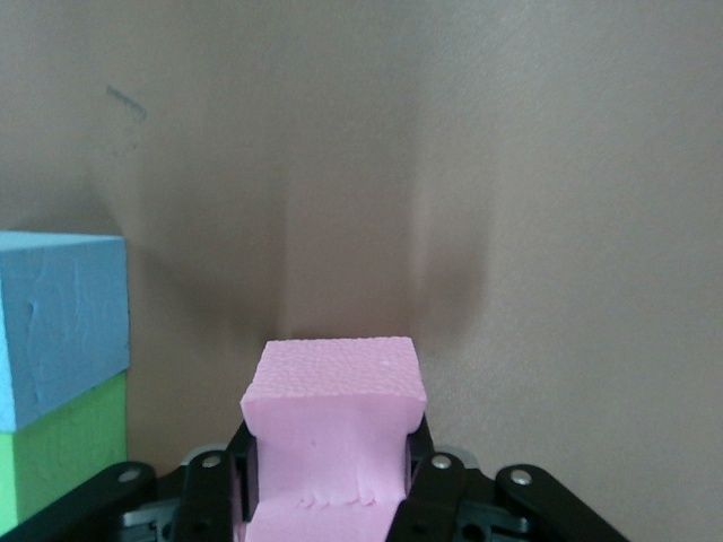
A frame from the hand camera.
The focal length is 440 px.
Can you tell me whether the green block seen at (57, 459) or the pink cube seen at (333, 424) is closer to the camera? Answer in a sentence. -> Of the green block seen at (57, 459) and the pink cube seen at (333, 424), the lower depth value goes to the pink cube.
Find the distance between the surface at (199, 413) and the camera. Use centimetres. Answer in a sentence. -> The surface at (199, 413) has a depth from the camera of 19.9 cm.
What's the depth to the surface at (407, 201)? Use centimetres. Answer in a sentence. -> The surface at (407, 201) lies at roughly 17.6 cm from the camera.
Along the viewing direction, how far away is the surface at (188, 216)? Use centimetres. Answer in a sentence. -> From where the picture was taken, the surface at (188, 216) is about 18.5 cm away.
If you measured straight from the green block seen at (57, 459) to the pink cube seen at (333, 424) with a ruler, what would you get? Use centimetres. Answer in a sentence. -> The straight-line distance between the green block seen at (57, 459) and the pink cube seen at (333, 424) is 11.5 cm.
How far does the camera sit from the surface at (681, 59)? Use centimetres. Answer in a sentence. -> The surface at (681, 59) appears at a camera distance of 16.0 cm.
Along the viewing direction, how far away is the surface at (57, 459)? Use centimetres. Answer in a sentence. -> From the viewpoint of this photo, the surface at (57, 459) is 16.4 cm away.
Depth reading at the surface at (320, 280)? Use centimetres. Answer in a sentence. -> Judging by eye, the surface at (320, 280) is 18.4 cm from the camera.
